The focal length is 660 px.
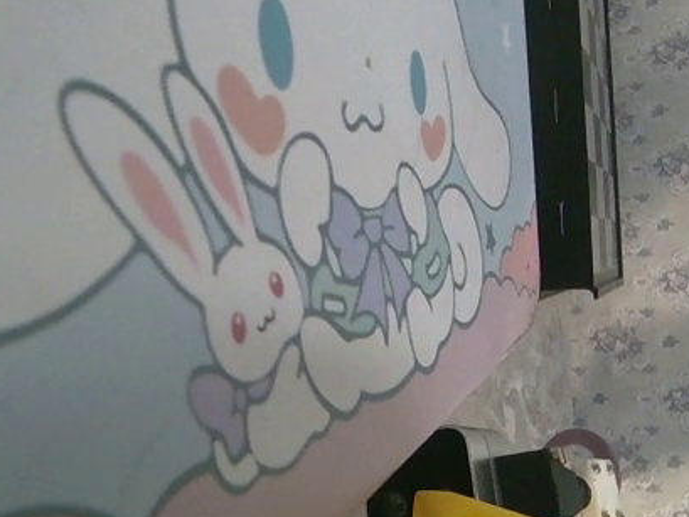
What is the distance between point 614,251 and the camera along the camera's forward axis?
1.917 ft

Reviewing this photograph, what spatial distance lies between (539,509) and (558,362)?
0.407 m

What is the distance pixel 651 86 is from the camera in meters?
0.702

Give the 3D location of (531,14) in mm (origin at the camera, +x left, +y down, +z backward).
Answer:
(-133, -174, -490)

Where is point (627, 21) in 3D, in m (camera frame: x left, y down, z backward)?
(-0.292, -0.246, -0.719)

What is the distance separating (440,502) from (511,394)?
0.355 metres

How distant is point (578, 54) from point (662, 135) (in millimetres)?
266

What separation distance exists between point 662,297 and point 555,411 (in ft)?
0.696

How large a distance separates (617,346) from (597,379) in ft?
0.130

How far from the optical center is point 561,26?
48.1cm

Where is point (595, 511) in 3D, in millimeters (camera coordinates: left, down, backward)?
(-70, 71, -189)

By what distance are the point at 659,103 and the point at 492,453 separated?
0.612m

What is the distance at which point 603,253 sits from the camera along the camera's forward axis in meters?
0.527

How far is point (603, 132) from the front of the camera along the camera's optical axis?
22.12 inches

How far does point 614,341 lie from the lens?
2.261 feet

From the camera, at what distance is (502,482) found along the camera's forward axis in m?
0.187

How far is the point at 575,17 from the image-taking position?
478 mm

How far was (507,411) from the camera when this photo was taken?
1.356ft
